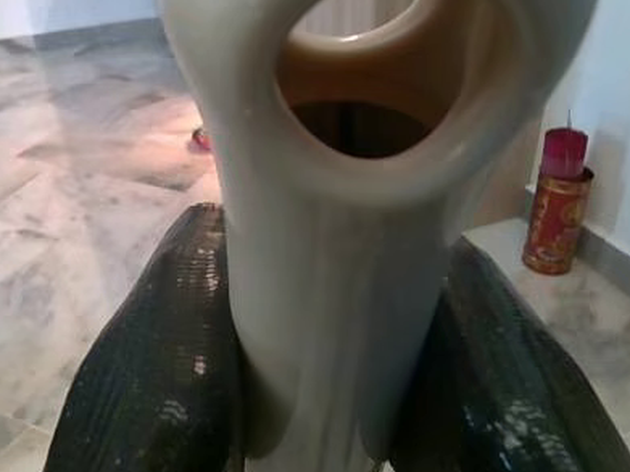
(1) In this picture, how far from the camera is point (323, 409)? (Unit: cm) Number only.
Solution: 6.8
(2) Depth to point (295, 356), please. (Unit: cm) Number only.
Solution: 6.3
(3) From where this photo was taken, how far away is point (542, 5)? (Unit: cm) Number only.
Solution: 6.5
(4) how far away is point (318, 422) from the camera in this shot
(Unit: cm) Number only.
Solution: 7.0
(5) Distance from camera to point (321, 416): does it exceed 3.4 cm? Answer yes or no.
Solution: Yes
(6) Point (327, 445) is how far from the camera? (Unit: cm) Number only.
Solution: 7.3
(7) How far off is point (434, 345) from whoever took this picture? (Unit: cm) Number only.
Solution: 7.3
